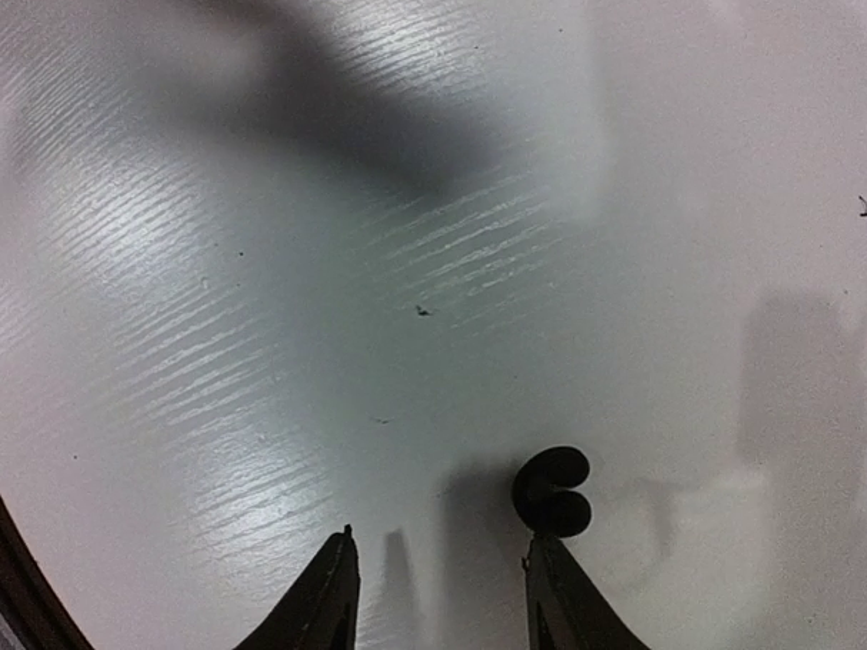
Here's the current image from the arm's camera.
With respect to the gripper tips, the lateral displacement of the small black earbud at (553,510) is 3.2 centimetres right.
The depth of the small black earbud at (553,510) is 13.5 centimetres.
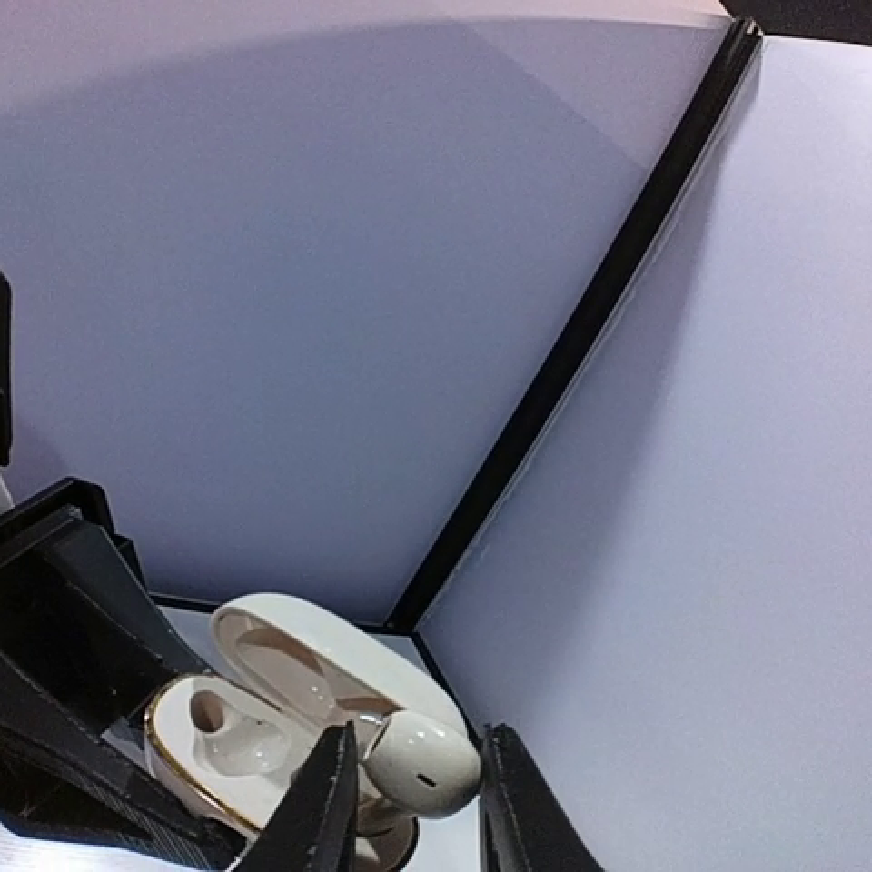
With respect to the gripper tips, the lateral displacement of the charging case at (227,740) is 3.5 centimetres left.
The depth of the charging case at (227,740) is 9.8 centimetres.
